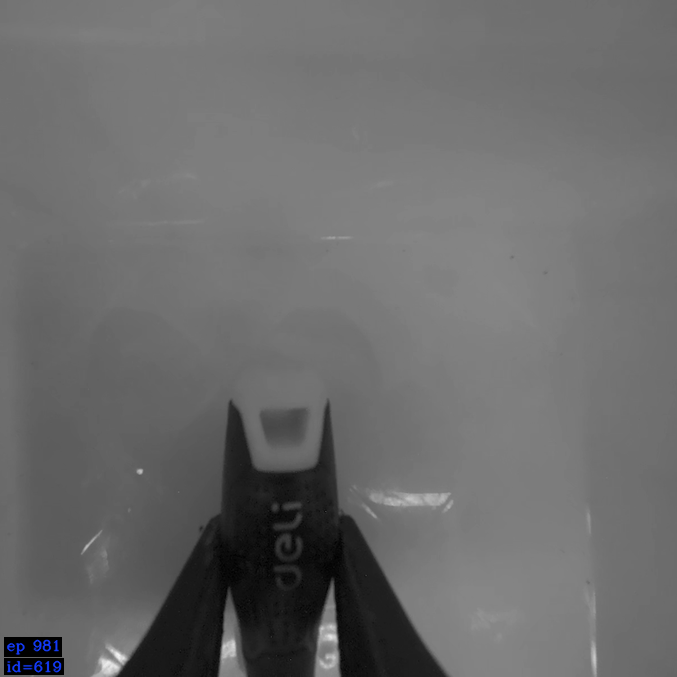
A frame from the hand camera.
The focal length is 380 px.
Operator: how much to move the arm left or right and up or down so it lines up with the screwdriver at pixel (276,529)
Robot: left by 0 cm, up by 2 cm
